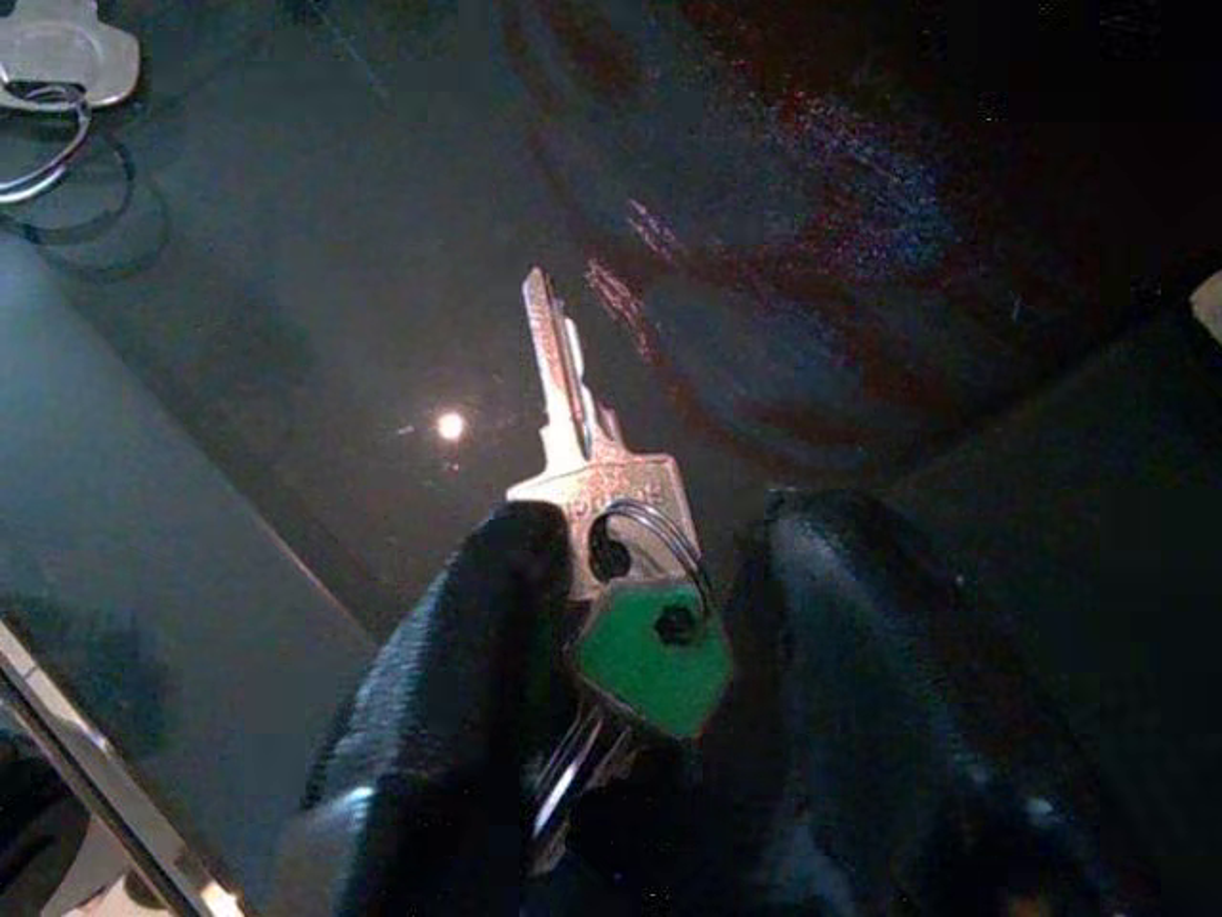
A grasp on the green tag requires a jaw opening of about 19 millimeters.
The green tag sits 98 millimeters from the camera.
